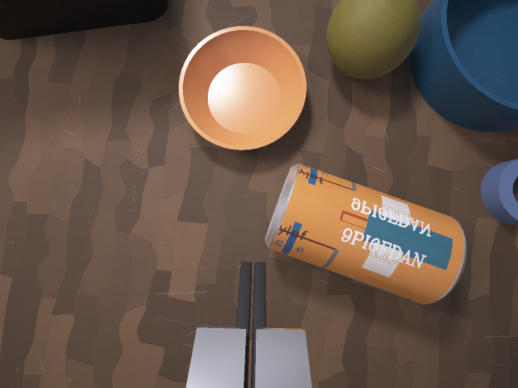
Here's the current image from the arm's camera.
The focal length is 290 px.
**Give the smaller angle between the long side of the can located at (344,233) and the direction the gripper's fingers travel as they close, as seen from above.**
about 18°

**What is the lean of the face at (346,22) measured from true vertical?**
about 40°

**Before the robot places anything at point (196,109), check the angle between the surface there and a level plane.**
about 52°

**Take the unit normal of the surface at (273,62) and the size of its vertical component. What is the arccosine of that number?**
about 50°

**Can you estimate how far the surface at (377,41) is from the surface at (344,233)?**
about 0.13 metres

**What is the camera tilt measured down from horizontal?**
about 85°

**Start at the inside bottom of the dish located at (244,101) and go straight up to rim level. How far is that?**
about 0.02 metres

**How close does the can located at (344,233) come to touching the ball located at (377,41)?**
about 0.08 metres

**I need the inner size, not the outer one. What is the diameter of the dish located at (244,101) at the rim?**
about 0.10 metres

